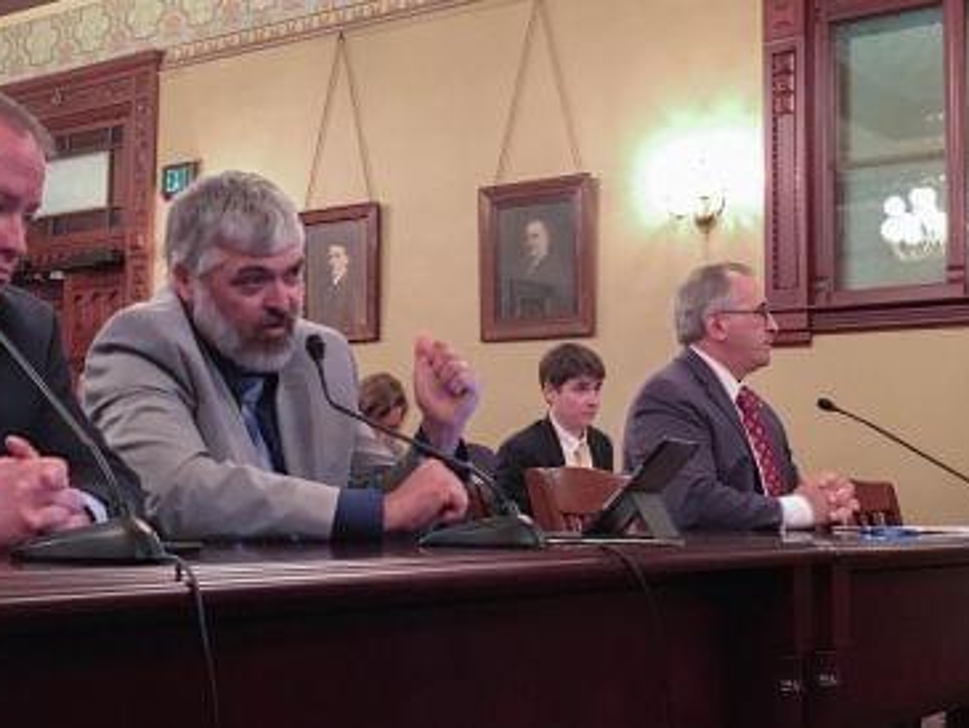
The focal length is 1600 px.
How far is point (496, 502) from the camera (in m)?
1.81
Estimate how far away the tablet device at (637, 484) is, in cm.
218.0
